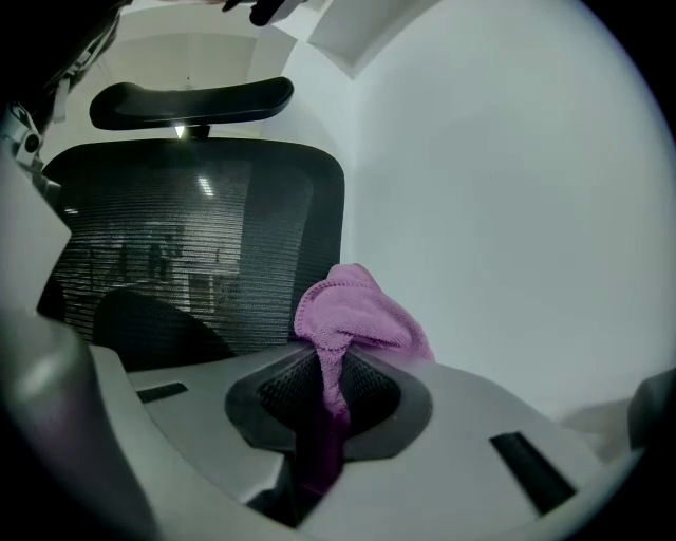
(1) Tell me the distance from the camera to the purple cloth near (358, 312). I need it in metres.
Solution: 0.10
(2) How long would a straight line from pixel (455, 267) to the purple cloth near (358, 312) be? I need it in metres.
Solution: 0.11
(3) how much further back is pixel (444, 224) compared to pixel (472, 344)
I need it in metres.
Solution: 0.04
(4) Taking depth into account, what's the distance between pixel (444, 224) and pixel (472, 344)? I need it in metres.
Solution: 0.12
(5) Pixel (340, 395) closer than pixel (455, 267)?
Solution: yes
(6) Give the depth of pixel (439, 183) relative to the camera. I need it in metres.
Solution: 0.15
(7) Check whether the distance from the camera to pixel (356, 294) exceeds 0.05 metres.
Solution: yes
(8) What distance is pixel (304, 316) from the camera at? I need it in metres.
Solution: 0.10
